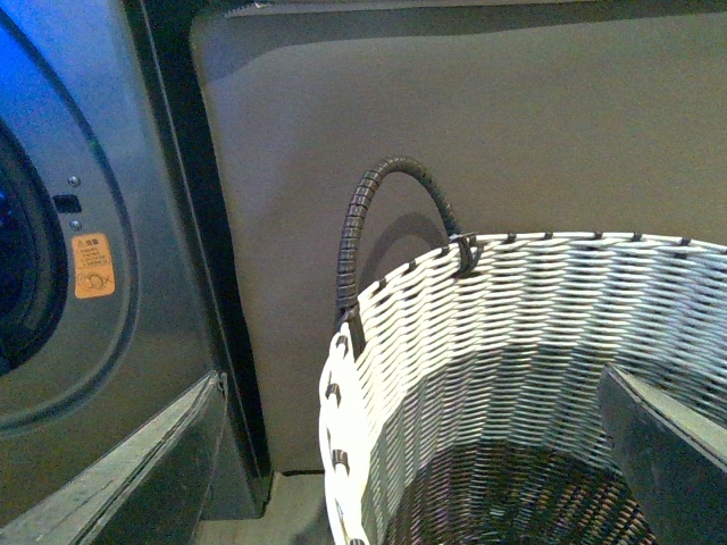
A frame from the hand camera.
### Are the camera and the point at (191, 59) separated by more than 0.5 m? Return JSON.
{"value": false}

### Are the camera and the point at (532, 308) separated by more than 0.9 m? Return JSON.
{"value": false}

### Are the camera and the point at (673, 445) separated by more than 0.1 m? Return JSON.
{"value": false}

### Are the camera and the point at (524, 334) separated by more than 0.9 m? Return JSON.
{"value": false}

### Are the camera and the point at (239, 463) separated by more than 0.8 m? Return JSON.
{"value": false}

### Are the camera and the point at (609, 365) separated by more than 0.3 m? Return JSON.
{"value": true}

